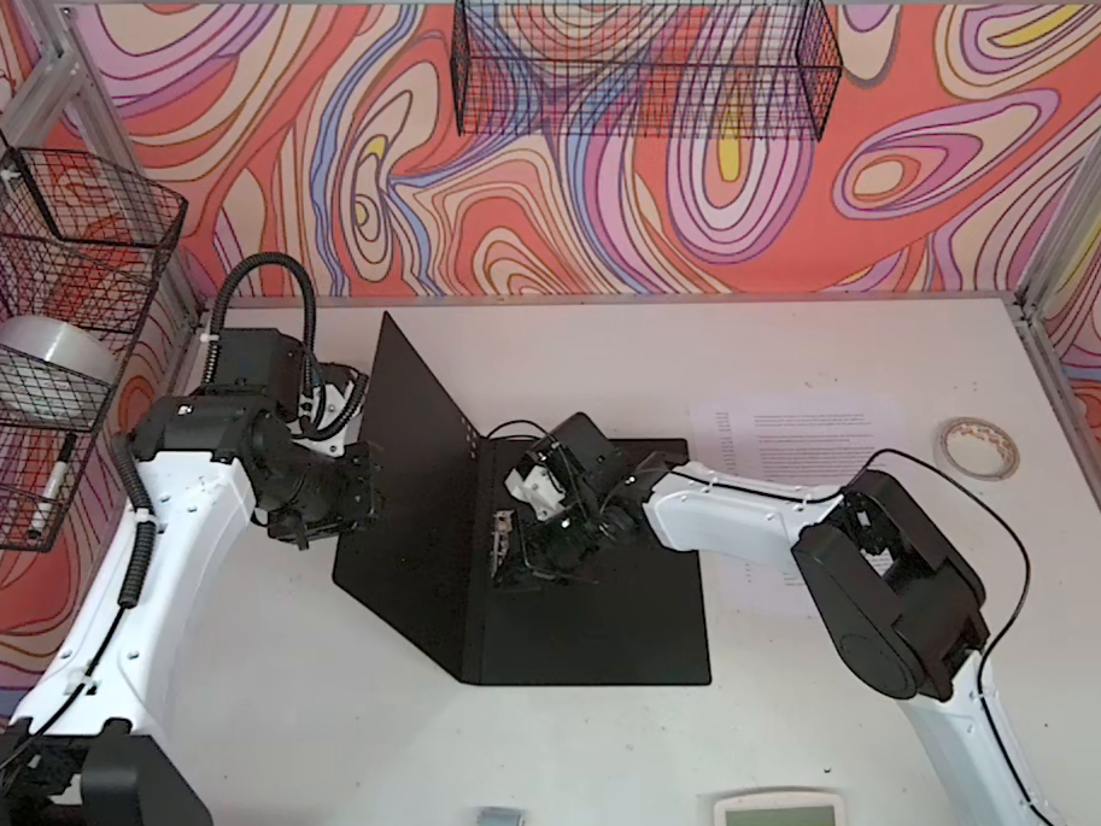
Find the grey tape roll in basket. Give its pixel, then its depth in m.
(37, 362), 0.706 m
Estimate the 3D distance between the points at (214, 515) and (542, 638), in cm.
47.5
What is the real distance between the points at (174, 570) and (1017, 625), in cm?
51.9
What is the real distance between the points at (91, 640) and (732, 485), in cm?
44.5
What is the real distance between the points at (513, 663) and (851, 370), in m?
0.588
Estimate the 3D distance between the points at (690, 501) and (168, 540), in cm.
38.3
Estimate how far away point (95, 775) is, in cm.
40.0
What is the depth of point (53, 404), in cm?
74.7
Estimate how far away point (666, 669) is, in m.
0.914
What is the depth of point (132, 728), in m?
0.421
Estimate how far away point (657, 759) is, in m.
0.848
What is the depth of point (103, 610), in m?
0.463
